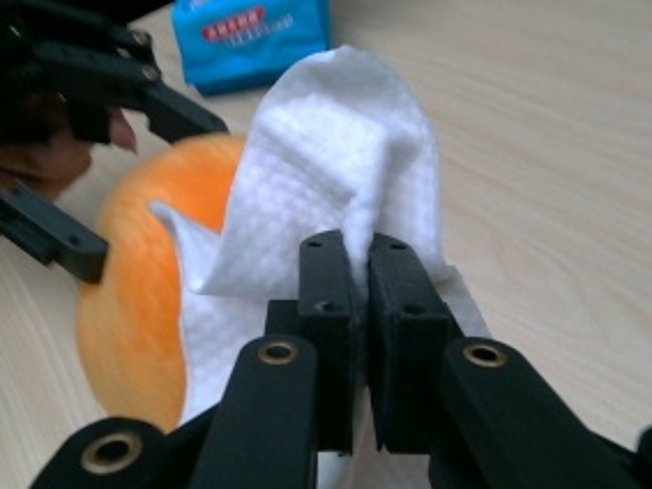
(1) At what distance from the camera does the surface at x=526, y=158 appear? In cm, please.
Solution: 29.0 centimeters or so.
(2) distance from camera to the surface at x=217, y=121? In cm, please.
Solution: Roughly 19.6 centimeters.
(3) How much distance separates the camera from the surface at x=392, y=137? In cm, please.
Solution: The depth is 13.4 centimeters.
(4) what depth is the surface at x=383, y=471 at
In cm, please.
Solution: 9.0 centimeters.
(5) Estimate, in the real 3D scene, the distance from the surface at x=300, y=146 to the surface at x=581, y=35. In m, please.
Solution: 0.337 meters
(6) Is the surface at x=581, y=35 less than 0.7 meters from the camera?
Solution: yes
